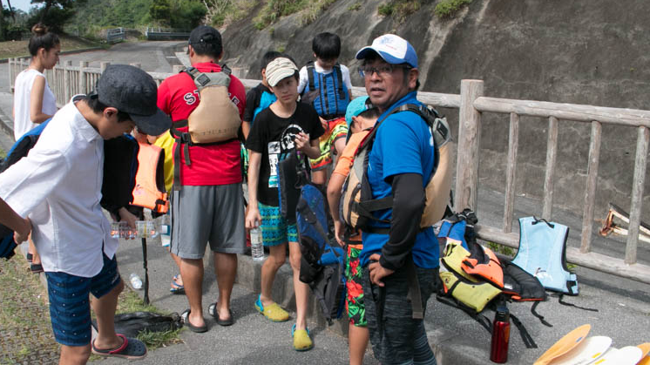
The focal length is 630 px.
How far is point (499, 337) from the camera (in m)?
3.44
